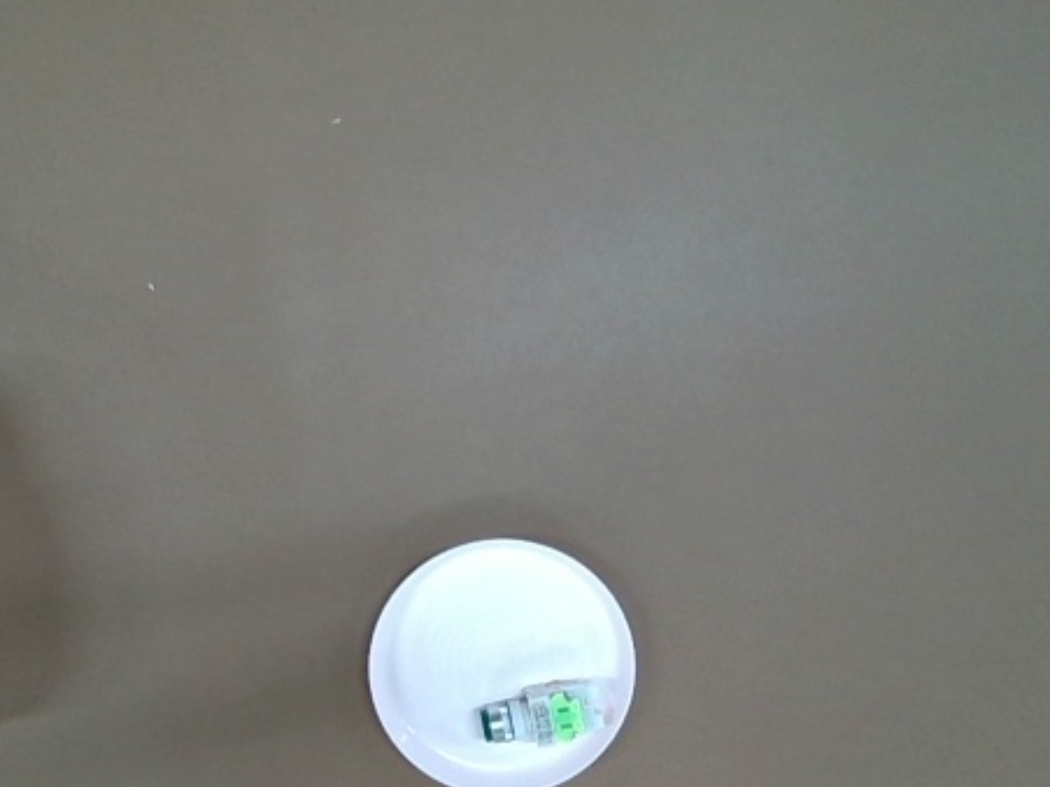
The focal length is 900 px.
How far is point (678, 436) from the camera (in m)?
0.617
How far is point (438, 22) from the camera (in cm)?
58.6
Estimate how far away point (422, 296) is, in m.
0.611
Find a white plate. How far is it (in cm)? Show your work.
Pixel: (494, 618)
Opposite edges: (369, 668), (634, 668)
Size in the image = 634 - 369 = 265 px
Physical size ≈ 18.5 cm
Distance from the camera = focal length * physical size / size in the image = 900 * 18.5 / 265 = 62.8 cm
